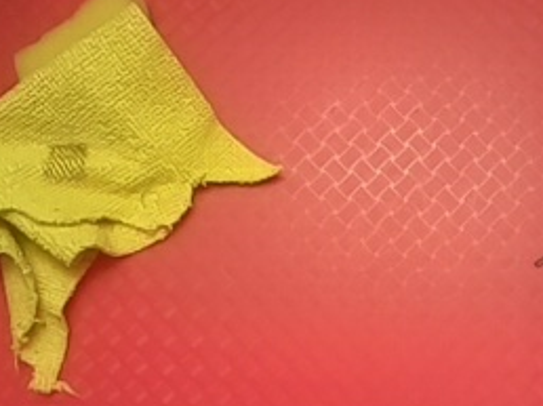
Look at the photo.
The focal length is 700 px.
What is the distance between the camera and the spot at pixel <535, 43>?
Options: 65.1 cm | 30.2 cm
30.2 cm
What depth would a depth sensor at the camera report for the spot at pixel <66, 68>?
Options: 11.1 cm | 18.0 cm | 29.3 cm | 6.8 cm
29.3 cm
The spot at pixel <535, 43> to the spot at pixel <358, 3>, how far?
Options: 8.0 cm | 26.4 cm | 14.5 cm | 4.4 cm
8.0 cm
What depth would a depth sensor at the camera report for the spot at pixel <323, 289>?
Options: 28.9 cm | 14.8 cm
28.9 cm
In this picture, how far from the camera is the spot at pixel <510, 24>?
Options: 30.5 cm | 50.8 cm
30.5 cm
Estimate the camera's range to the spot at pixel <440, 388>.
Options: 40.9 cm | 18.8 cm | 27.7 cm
27.7 cm
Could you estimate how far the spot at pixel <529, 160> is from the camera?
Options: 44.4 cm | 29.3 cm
29.3 cm
